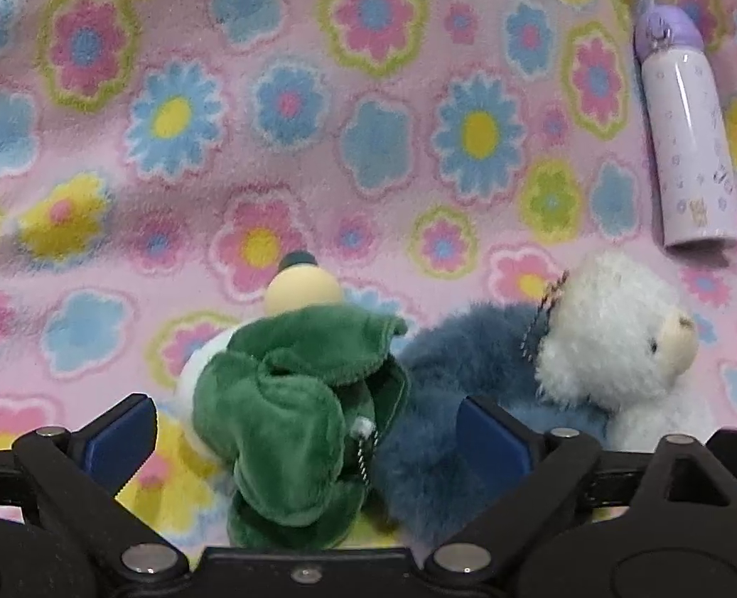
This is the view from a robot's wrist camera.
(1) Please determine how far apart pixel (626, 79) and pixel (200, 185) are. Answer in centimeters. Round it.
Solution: 31cm
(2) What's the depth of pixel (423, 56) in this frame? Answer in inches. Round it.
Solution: 12in
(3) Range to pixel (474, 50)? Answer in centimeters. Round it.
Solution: 31cm
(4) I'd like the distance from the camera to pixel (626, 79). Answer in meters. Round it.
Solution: 0.34m
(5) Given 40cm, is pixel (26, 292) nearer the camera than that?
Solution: Yes
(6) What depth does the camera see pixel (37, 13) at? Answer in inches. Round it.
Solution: 9in
